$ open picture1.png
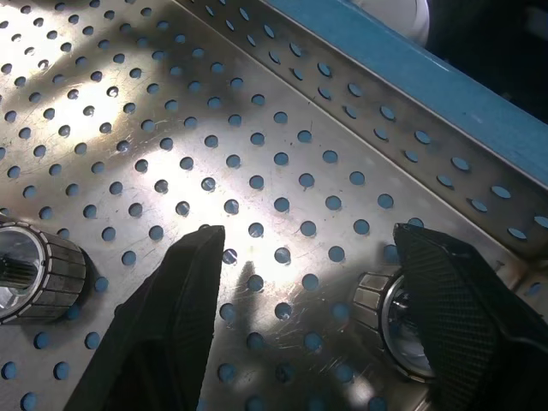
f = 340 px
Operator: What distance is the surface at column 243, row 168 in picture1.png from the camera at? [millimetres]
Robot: ~158 mm
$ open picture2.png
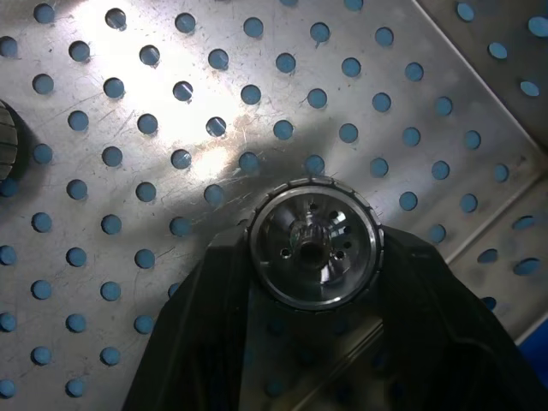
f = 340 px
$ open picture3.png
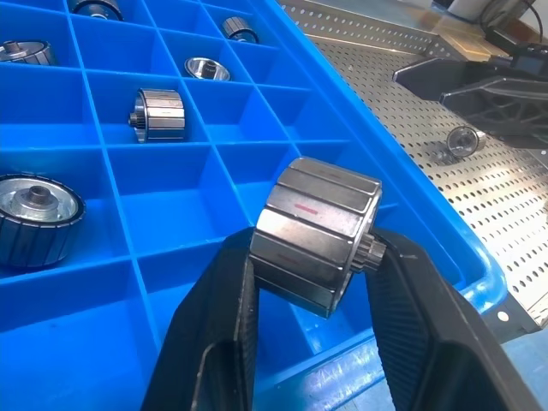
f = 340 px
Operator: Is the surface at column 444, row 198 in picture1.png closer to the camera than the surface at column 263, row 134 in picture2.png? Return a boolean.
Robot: false
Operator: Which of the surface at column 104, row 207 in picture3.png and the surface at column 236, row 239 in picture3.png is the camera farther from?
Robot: the surface at column 104, row 207 in picture3.png
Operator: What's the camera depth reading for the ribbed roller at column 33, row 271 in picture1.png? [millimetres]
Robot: ~128 mm
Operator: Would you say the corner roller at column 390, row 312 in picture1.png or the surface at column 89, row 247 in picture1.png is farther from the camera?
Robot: the surface at column 89, row 247 in picture1.png
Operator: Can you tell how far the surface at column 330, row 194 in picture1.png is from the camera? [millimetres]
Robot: ~149 mm
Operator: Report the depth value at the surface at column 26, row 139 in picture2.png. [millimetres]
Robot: ~114 mm
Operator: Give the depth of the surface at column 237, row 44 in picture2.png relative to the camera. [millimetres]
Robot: ~116 mm
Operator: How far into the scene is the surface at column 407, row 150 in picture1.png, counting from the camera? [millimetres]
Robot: ~146 mm
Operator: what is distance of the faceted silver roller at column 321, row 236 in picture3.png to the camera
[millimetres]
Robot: ~74 mm
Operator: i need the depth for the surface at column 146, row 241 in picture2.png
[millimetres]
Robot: ~115 mm
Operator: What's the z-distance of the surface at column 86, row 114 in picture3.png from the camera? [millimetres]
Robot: ~170 mm
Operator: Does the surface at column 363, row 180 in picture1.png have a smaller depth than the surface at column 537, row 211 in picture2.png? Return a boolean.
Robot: false
